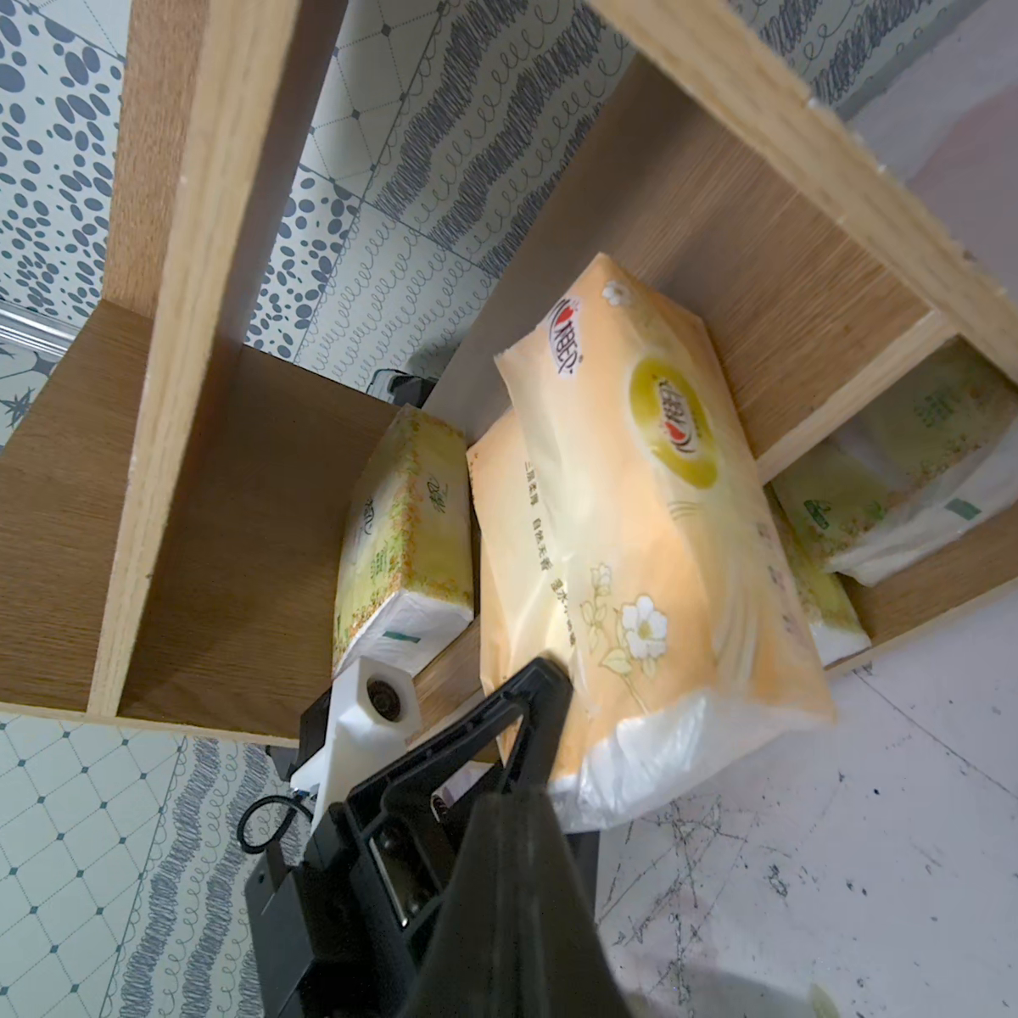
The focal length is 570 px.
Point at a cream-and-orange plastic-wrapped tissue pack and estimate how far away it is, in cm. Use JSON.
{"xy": [635, 517], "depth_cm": 15.4}
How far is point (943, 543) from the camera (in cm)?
24.6
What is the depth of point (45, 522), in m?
0.284
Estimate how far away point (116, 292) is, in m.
0.374
